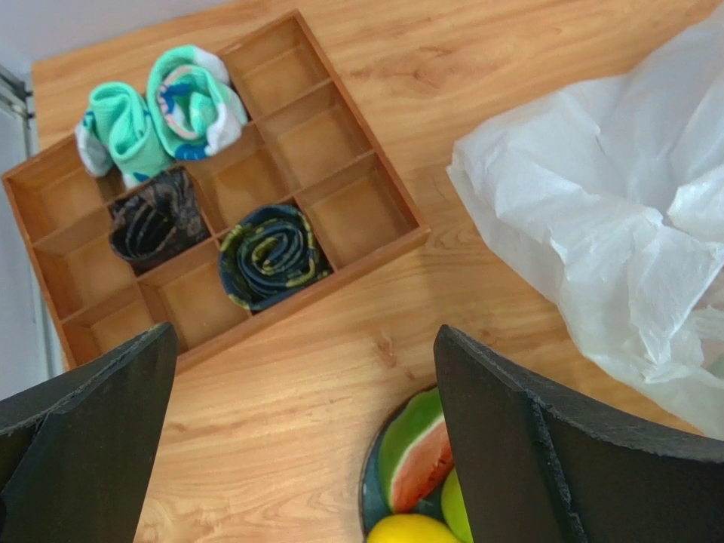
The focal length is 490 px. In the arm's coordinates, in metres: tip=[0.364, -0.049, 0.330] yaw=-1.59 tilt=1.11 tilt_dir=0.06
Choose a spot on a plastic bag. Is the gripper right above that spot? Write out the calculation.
Plastic bag: pixel (627, 225)
Going straight down, the gripper lands at: (360, 374)
Error right in the picture ~ 0.173 m
Error up in the picture ~ 0.086 m
Picture right, in the arm's axes = (cos(yaw), sin(yaw)) = (cos(-1.59), sin(-1.59)) = (-0.019, -1.000)
Picture up, in the arm's axes = (-sin(yaw), cos(yaw)) = (1.000, -0.019)
Move = error right * picture right + error up * picture up = 0.173 * (-0.019, -1.000) + 0.086 * (1.000, -0.019) = (0.083, -0.175) m
Goal = tip + move = (0.364, -0.049) + (0.083, -0.175) = (0.447, -0.224) m
Length of the move = sqrt(0.083**2 + (-0.175)**2) = 0.194 m
Lined up (within 0.02 m)? 0.194 >= 0.02, so no
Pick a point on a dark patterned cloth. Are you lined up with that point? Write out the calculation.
Dark patterned cloth: pixel (272, 259)
Going straight down, the gripper lands at: (360, 374)
Error right in the picture ~ -0.074 m
Error up in the picture ~ 0.098 m
Picture right, in the arm's axes = (cos(yaw), sin(yaw)) = (cos(-1.59), sin(-1.59)) = (-0.019, -1.000)
Picture up, in the arm's axes = (-sin(yaw), cos(yaw)) = (1.000, -0.019)
Move = error right * picture right + error up * picture up = -0.074 * (-0.019, -1.000) + 0.098 * (1.000, -0.019) = (0.099, 0.072) m
Goal = tip + move = (0.364, -0.049) + (0.099, 0.072) = (0.463, 0.023) m
Length of the move = sqrt(0.099**2 + 0.072**2) = 0.122 m
Lined up (within 0.02 m)? 0.122 >= 0.02, so no
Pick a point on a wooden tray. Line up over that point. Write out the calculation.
Wooden tray: pixel (305, 161)
Going straight down, the gripper lands at: (360, 374)
Error right in the picture ~ -0.052 m
Error up in the picture ~ 0.212 m
Picture right, in the arm's axes = (cos(yaw), sin(yaw)) = (cos(-1.59), sin(-1.59)) = (-0.019, -1.000)
Picture up, in the arm's axes = (-sin(yaw), cos(yaw)) = (1.000, -0.019)
Move = error right * picture right + error up * picture up = -0.052 * (-0.019, -1.000) + 0.212 * (1.000, -0.019) = (0.213, 0.048) m
Goal = tip + move = (0.364, -0.049) + (0.213, 0.048) = (0.577, -0.001) m
Length of the move = sqrt(0.213**2 + 0.048**2) = 0.218 m
Already lined up (within 0.02 m)? 0.218 >= 0.02, so no
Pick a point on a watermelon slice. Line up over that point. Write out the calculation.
Watermelon slice: pixel (416, 462)
Going straight down, the gripper lands at: (360, 374)
Error right in the picture ~ 0.046 m
Error up in the picture ~ -0.069 m
Picture right, in the arm's axes = (cos(yaw), sin(yaw)) = (cos(-1.59), sin(-1.59)) = (-0.019, -1.000)
Picture up, in the arm's axes = (-sin(yaw), cos(yaw)) = (1.000, -0.019)
Move = error right * picture right + error up * picture up = 0.046 * (-0.019, -1.000) + (-0.069) * (1.000, -0.019) = (-0.070, -0.045) m
Goal = tip + move = (0.364, -0.049) + (-0.070, -0.045) = (0.294, -0.094) m
Length of the move = sqrt((-0.070)**2 + (-0.045)**2) = 0.083 m
Already lined up (within 0.02 m)? 0.083 >= 0.02, so no
